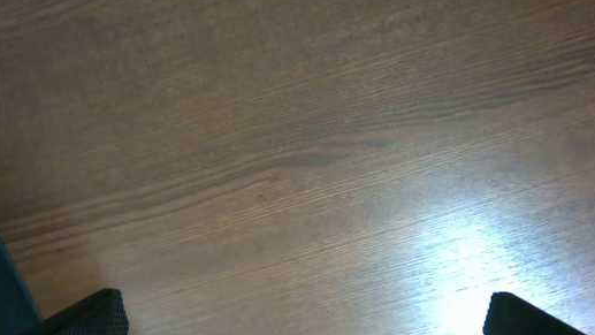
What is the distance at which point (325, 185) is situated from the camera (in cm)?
32.1

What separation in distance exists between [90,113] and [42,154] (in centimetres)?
5.5

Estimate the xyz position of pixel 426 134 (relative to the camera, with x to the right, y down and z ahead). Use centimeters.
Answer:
(10.9, -2.8, 31.4)

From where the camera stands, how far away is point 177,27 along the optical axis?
297 mm

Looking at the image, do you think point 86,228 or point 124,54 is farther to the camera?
point 86,228

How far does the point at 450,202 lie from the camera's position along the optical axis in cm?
32.5

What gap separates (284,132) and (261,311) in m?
0.16

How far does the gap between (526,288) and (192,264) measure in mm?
309

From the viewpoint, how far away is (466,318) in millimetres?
345

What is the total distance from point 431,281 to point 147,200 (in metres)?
0.26

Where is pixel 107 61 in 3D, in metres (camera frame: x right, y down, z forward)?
(-0.151, -0.084, 0.301)

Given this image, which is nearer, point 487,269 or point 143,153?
point 143,153

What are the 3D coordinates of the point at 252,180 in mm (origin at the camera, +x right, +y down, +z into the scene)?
(-38, 11, 319)

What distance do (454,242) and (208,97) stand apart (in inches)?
9.77

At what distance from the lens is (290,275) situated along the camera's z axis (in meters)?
0.34

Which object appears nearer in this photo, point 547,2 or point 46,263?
point 547,2

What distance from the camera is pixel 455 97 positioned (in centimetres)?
31.0

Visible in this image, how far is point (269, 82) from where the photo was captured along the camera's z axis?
1.001 feet

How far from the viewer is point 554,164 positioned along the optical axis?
32.1 cm

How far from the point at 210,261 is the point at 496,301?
0.28 m

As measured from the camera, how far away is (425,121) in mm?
312
